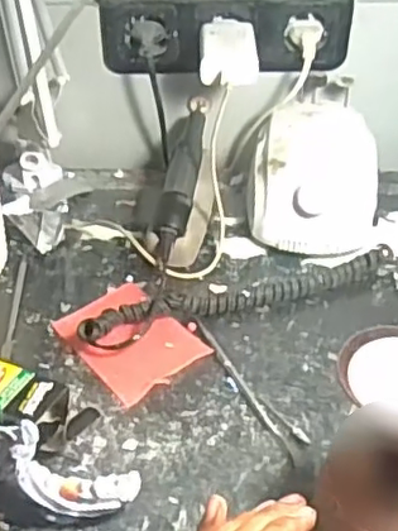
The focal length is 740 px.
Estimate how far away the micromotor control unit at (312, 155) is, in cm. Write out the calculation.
Edge pixels: (312, 75), (312, 257)
Actual size: about 16.0 cm
Size in pixels = 257 - 75 = 182 px
Depth = focal length * actual size / size in pixels = 740 * 16.0 / 182 = 65.1 cm
